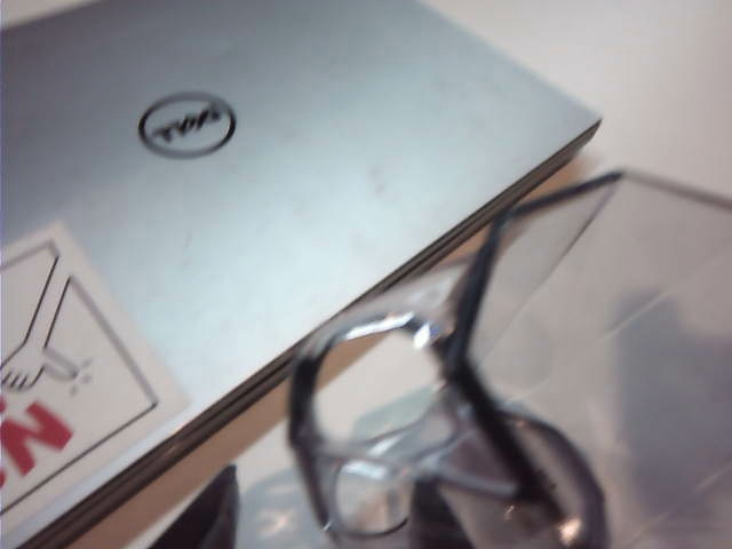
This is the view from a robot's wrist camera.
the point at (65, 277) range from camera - 0.178 metres
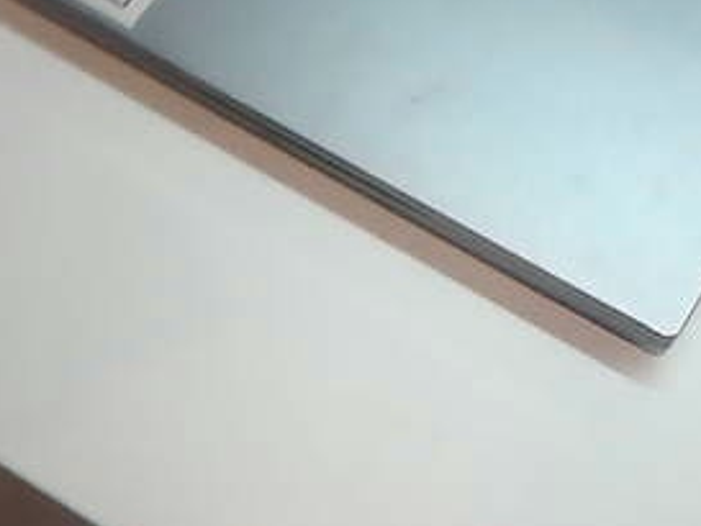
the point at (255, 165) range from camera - 0.437 metres
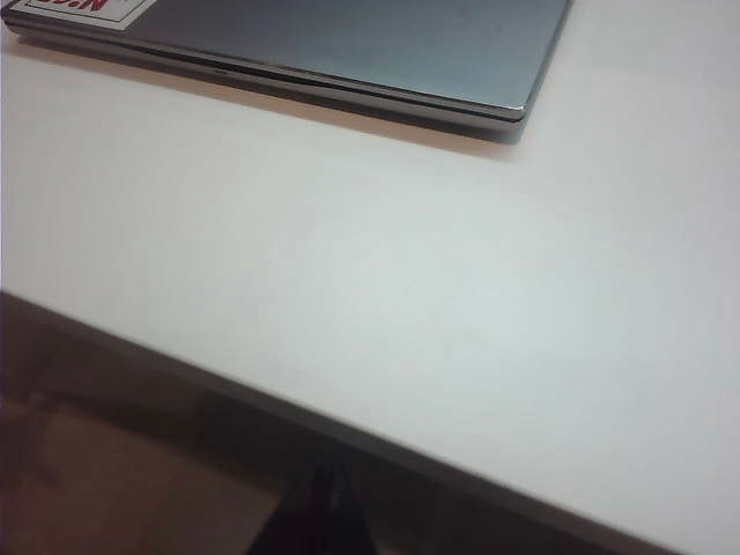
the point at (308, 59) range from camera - 0.265 metres
